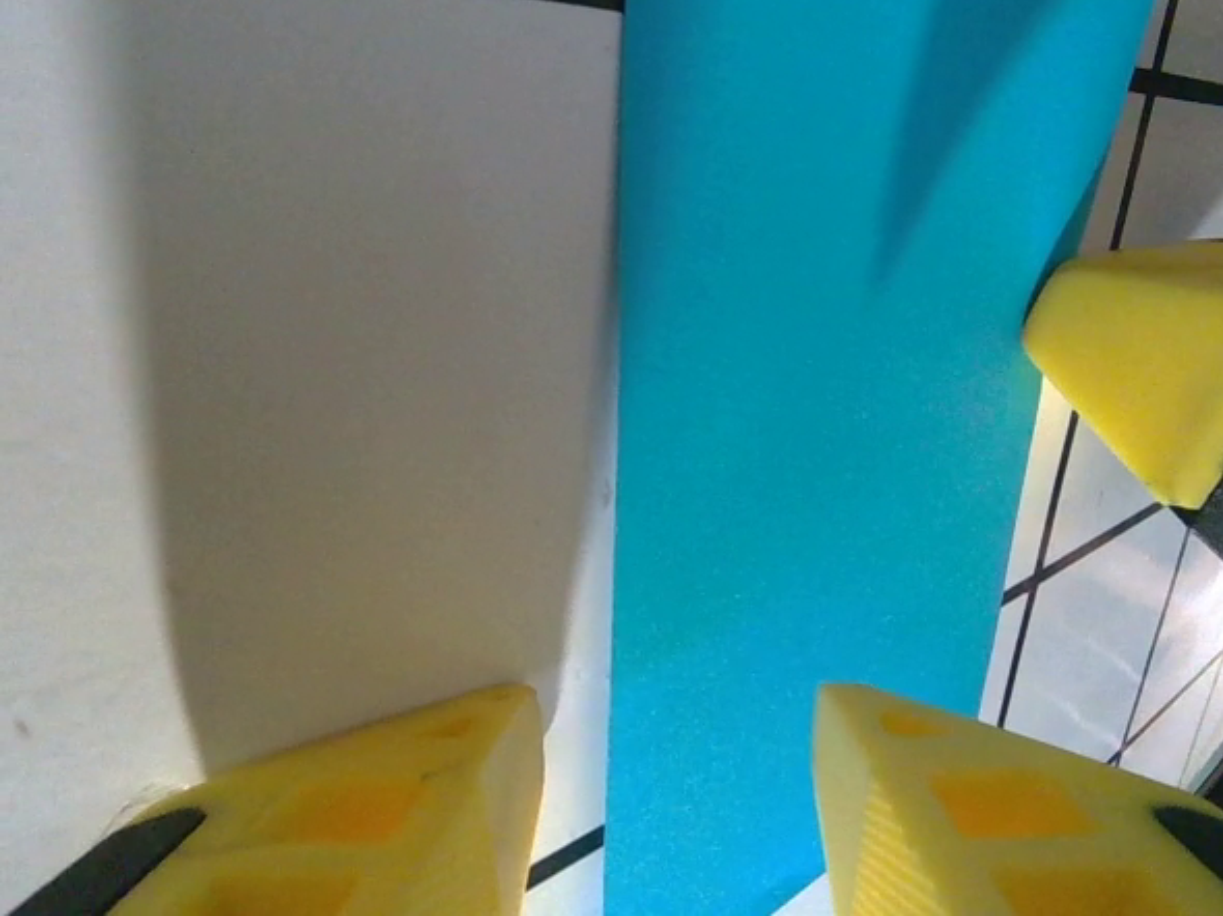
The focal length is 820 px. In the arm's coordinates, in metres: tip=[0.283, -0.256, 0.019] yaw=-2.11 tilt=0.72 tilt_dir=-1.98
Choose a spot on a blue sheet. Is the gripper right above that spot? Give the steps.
Blue sheet: pixel (867, 108)
Going straight down, the gripper lands at: (618, 679)
Gap right in the image ≈ 0.038 m
Gap up in the image ≈ 0.066 m
Image right, in the arm's axes = (cos(yaw), sin(yaw)) = (cos(-2.11), sin(-2.11)) = (-0.513, -0.858)
Image up, in the arm's axes = (-sin(yaw), cos(yaw)) = (0.858, -0.513)
Move = gap right × image right + gap up × image up = 0.038 × (-0.513, -0.858) + 0.066 × (0.858, -0.513) = (0.037, -0.066) m
Goal = tip + move = (0.283, -0.256) + (0.037, -0.066) = (0.320, -0.322) m
Length of the move = √(0.037² + (-0.066)²) = 0.076 m
Lined up (within 0.02 m)? 0.076 ≥ 0.02, so no
